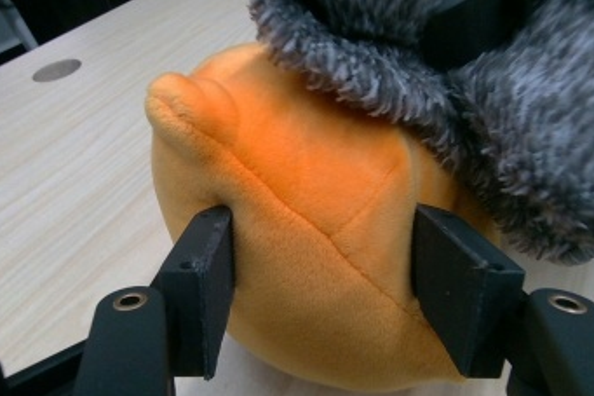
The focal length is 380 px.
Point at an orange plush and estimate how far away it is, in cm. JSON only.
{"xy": [321, 175], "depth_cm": 8.4}
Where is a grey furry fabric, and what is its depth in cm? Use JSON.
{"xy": [537, 119], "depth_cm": 8.3}
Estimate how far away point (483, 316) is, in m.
0.07
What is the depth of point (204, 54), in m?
0.37
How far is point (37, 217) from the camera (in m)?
0.24
